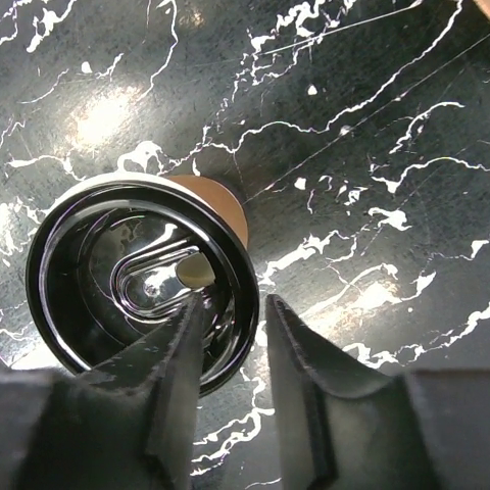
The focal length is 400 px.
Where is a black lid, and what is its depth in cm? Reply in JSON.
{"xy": [71, 296], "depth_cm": 16.2}
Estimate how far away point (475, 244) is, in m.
0.218
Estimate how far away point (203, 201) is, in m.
0.142
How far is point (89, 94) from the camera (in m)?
0.227
